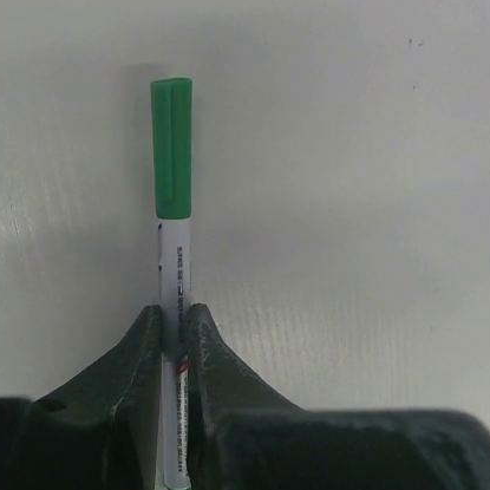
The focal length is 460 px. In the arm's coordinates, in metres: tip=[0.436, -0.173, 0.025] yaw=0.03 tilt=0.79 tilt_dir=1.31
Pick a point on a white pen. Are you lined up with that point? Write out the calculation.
White pen: pixel (174, 257)
Where the gripper would land, going straight down: (176, 314)
Gap right in the image ≈ -0.003 m
Gap up in the image ≈ 0.019 m
Image right, in the arm's axes = (cos(yaw), sin(yaw)) = (cos(0.03), sin(0.03)) = (1.000, 0.030)
Image up, in the arm's axes = (-sin(yaw), cos(yaw)) = (-0.030, 1.000)
Move = gap right × image right + gap up × image up = -0.003 × (1.000, 0.030) + 0.019 × (-0.030, 1.000) = (-0.004, 0.019) m
Goal = tip + move = (0.436, -0.173) + (-0.004, 0.019) = (0.432, -0.154) m
Distance to move = √((-0.004)² + 0.019²) = 0.019 m
Lined up (within 0.02 m)? 0.019 < 0.02, so yes
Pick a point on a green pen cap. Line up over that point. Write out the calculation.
Green pen cap: pixel (172, 145)
Where the gripper would land, going straight down: (176, 314)
Gap right in the image ≈ -0.004 m
Gap up in the image ≈ 0.051 m
Image right, in the arm's axes = (cos(yaw), sin(yaw)) = (cos(0.03), sin(0.03)) = (1.000, 0.030)
Image up, in the arm's axes = (-sin(yaw), cos(yaw)) = (-0.030, 1.000)
Move = gap right × image right + gap up × image up = -0.004 × (1.000, 0.030) + 0.051 × (-0.030, 1.000) = (-0.006, 0.051) m
Goal = tip + move = (0.436, -0.173) + (-0.006, 0.051) = (0.430, -0.122) m
Distance to move = √((-0.006)² + 0.051²) = 0.051 m
Lined up to begin with (within 0.02 m)? 0.051 ≥ 0.02, so no
